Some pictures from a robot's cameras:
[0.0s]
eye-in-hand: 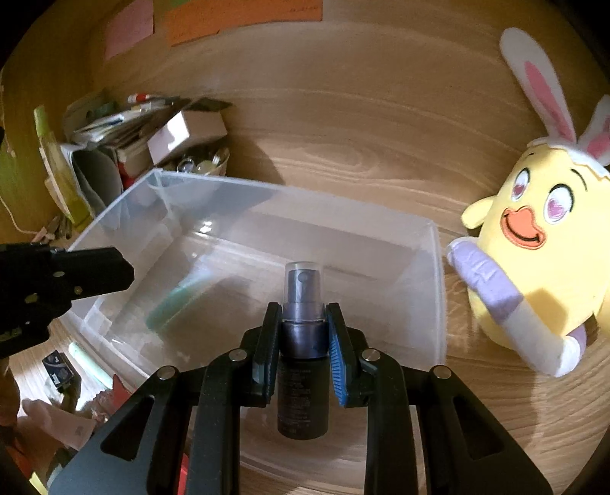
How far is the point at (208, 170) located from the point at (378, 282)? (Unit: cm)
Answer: Approximately 20.9 cm.
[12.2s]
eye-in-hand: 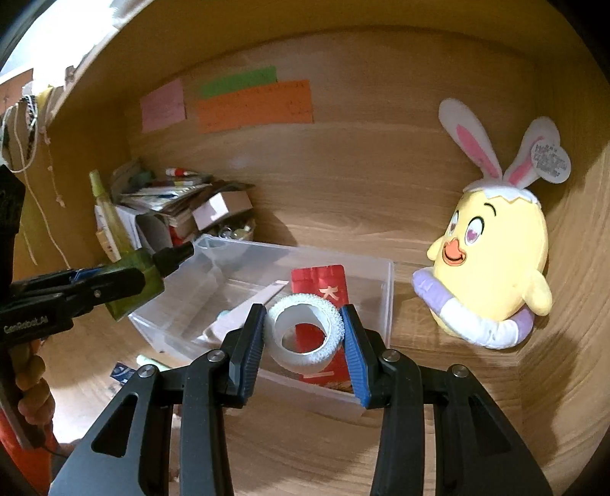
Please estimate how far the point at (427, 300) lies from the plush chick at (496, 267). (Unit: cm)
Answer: That's roughly 7.8 cm.
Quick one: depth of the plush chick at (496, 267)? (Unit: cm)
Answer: Estimated at 15.6 cm.
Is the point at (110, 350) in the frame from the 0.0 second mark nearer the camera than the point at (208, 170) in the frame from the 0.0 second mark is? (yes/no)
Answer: yes
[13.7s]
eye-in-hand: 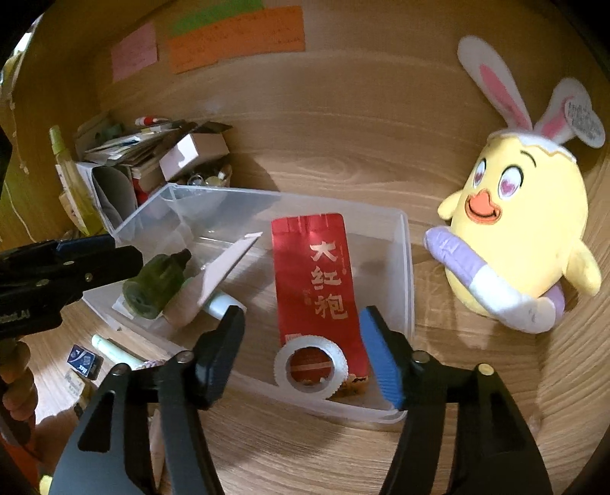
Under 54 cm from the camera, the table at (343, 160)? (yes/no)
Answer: yes
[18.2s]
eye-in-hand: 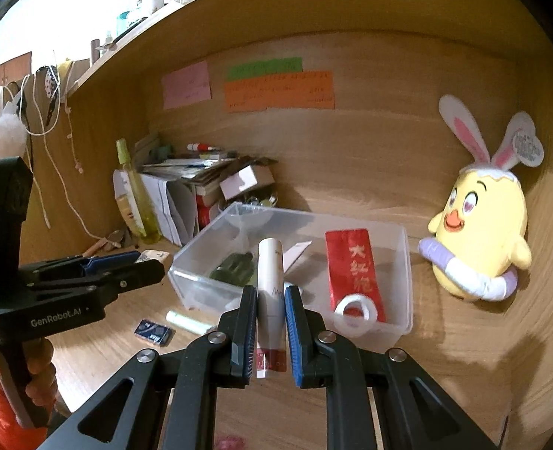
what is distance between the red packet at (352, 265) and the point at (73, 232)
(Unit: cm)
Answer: 54.7 cm or so.
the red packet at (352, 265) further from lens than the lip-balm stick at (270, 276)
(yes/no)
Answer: yes
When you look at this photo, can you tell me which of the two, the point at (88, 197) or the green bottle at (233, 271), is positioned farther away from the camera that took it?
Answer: The point at (88, 197) is further away.
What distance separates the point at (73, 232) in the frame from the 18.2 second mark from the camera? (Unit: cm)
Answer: The point at (73, 232) in the frame from the 18.2 second mark sits about 35.8 cm away.
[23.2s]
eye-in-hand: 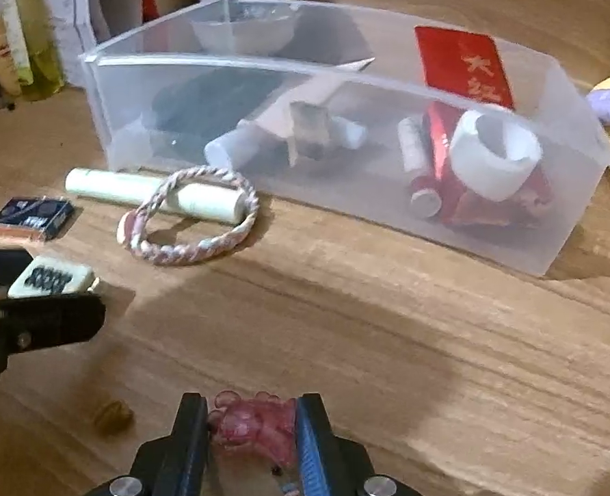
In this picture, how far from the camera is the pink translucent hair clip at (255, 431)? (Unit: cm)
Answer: I'd estimate 11.4 cm.
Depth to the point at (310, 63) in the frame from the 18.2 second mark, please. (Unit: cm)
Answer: 29.9 cm or so.
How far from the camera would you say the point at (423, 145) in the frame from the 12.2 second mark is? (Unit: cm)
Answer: Estimated at 25.0 cm.
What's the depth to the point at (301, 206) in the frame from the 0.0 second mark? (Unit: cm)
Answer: The point at (301, 206) in the frame from the 0.0 second mark sits about 16.7 cm away.
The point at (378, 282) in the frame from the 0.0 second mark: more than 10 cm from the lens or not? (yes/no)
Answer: yes
